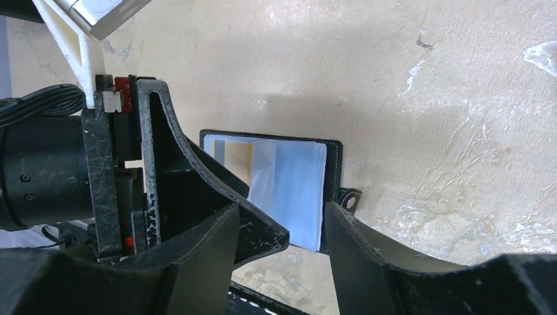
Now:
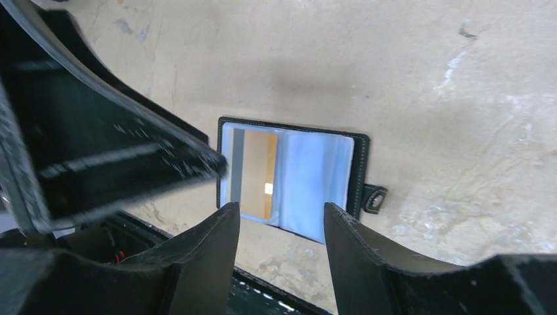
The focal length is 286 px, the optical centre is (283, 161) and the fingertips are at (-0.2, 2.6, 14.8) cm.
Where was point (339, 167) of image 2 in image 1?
[315, 172]
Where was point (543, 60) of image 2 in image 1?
[491, 66]
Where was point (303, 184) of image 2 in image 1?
[283, 190]
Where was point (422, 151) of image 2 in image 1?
[391, 153]
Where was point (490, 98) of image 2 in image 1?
[448, 102]
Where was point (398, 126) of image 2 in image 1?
[368, 132]
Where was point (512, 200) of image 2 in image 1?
[474, 196]
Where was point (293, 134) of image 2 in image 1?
[270, 143]
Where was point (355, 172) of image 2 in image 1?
[330, 177]
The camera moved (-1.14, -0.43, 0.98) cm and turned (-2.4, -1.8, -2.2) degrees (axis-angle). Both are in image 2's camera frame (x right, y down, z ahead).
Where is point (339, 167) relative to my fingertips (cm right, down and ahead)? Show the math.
In image 1: (315, 172)
Lens distortion: small
Corrected for the turn = (315, 172) rotated by (2.4, 1.8, 2.2) degrees = (324, 161)
Disparity in x = 324 - 339 = -15 px
Pixels from centre = 324 - 283 = 41 px
Depth = (focal length × move right - pixels from centre × move ahead) / disparity = (286 × (-1.14) - 41 × 0.98) / (-15) = (-326.04 - 40.18) / (-15) = -366.22 / (-15) = 24.4 cm
Right of the camera = (x - centre x) × depth / focal length = (339 - 283) × 24.4 / 286 = 4.8 cm
Down from the camera = (y - centre y) × depth / focal length = (167 - 161) × 24.4 / 286 = 0.5 cm
Offset = (right, down, depth) - fingertips = (4.8, 0.5, 24.4) - (-0.2, 2.6, 14.8) = (5.0, -2.1, 9.6) cm
Between the fingers? no
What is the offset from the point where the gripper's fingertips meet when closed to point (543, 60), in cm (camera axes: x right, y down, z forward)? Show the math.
In image 1: (491, 66)
Lens distortion: small
Corrected for the turn = (491, 66) rotated by (2.4, 1.8, 2.2) degrees = (512, 59)
Disparity in x = 512 - 543 = -31 px
Pixels from centre = 512 - 283 = 229 px
Depth = (focal length × move right - pixels from centre × move ahead) / disparity = (286 × (-1.14) - 229 × 0.98) / (-31) = (-326.04 - 224.42) / (-31) = -550.46 / (-31) = 17.8 cm
Right of the camera ≈ 16.4 cm
Down from the camera ≈ -6.4 cm
Offset = (right, down, depth) - fingertips = (16.4, -6.4, 17.8) - (-0.2, 2.6, 14.8) = (16.6, -9.0, 3.0) cm
Between the fingers? no
